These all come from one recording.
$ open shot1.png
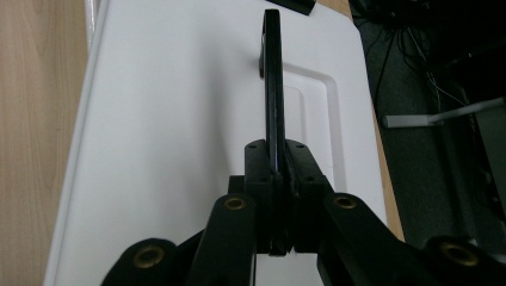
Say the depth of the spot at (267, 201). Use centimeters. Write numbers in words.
eight centimetres
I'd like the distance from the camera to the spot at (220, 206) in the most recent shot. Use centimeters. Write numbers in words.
seven centimetres
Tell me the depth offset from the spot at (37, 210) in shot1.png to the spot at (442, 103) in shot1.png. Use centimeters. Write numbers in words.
one hundred twenty-eight centimetres
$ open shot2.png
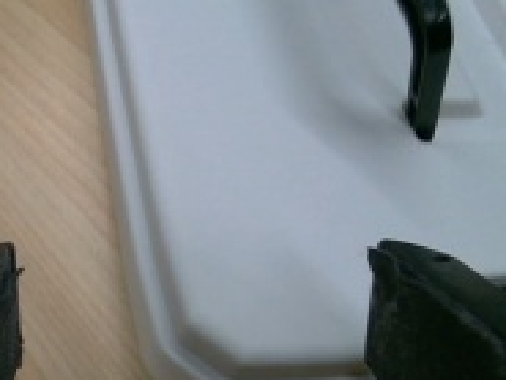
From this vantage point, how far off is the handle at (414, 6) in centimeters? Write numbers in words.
sixteen centimetres
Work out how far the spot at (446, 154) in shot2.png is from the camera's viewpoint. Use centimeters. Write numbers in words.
nineteen centimetres
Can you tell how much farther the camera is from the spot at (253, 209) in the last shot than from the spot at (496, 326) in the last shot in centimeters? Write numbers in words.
eight centimetres
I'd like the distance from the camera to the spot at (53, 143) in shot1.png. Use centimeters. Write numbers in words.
twenty-seven centimetres
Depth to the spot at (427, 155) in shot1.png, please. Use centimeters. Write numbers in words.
one hundred forty-three centimetres
